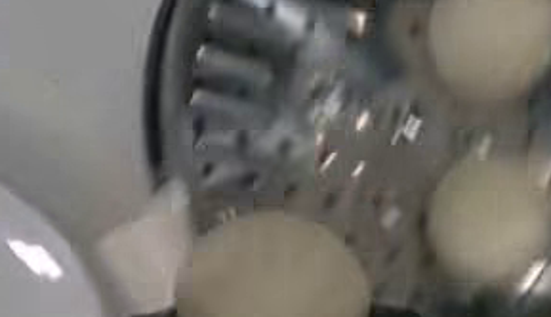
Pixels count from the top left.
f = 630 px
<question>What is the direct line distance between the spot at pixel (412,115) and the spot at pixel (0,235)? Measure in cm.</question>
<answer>28.8</answer>
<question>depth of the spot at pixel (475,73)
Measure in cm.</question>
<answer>35.9</answer>
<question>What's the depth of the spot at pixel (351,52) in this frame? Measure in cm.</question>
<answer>36.5</answer>
